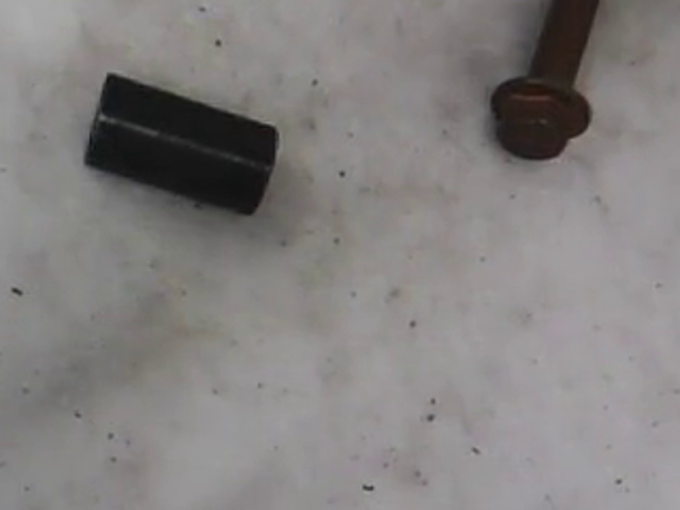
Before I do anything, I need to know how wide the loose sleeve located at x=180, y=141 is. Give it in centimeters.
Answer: 1.7cm
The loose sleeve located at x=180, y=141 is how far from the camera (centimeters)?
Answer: 19.2cm
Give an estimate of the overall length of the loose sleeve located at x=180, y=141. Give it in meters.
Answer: 0.033m
